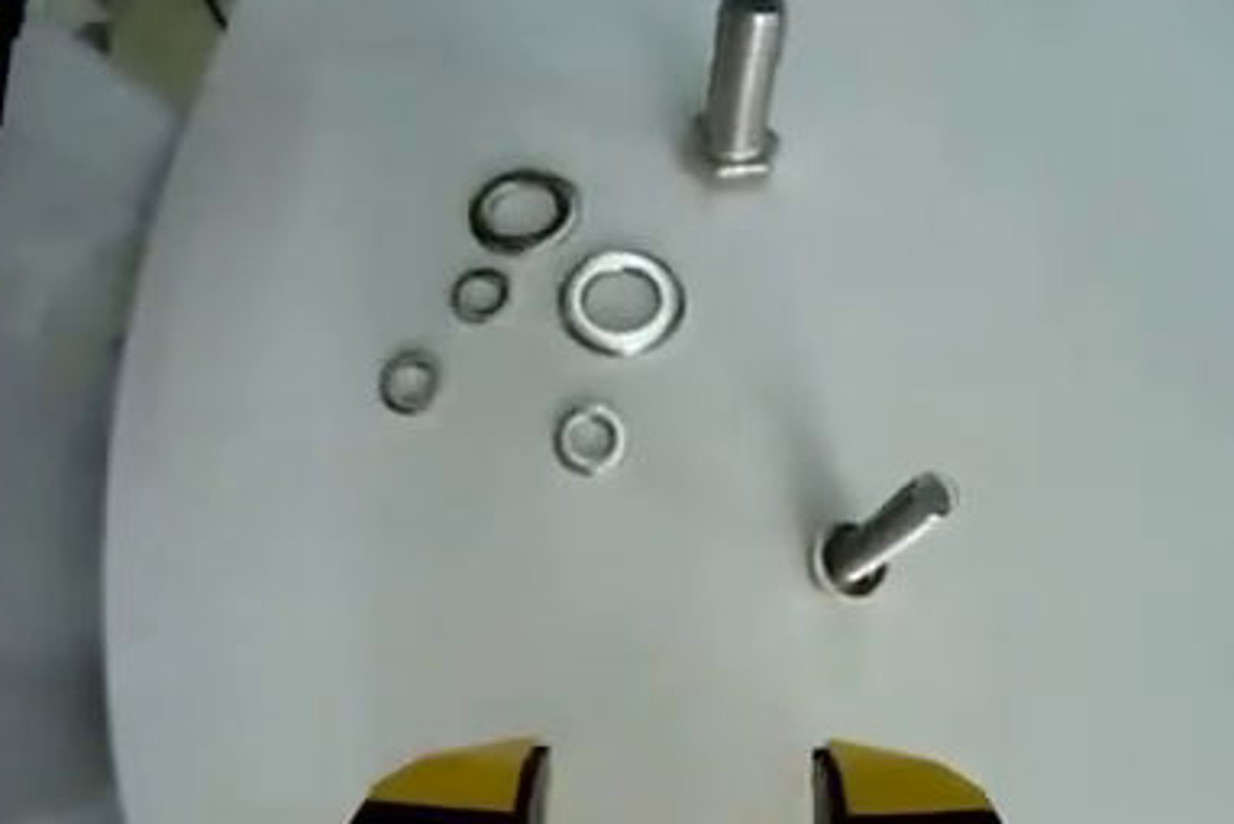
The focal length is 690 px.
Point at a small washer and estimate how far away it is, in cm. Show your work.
Position in the image: (618, 340)
Edge pixels: (563, 303), (683, 303)
Size in the image = 683 − 563 = 120 px
True size ≈ 3.5 cm
Distance from the camera = focal length × true size ÷ size in the image = 690 × 3.5 ÷ 120 = 20.1 cm
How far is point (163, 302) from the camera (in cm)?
19.8
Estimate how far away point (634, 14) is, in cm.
25.1
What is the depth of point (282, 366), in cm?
18.8
